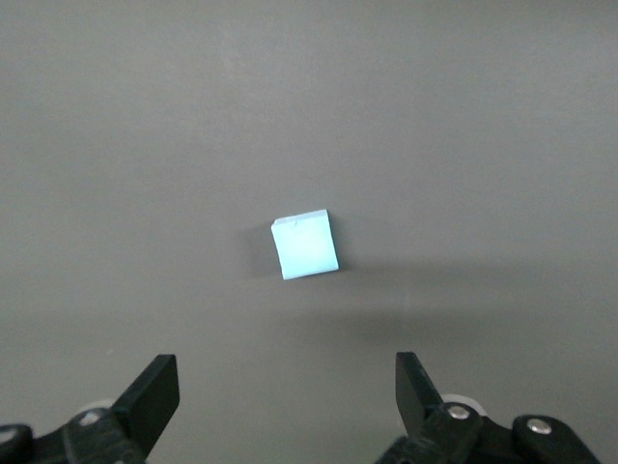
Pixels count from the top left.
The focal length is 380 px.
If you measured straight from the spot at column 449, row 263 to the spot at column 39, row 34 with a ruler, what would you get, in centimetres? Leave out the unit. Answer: 54.0
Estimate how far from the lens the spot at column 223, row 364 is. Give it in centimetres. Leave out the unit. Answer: 48.8
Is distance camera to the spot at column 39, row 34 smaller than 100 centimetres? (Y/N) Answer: Y
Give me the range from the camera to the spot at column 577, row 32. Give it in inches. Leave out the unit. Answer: 16.0
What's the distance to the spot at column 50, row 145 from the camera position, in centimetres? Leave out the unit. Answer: 43.7
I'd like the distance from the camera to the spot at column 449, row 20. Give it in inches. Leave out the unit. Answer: 16.0
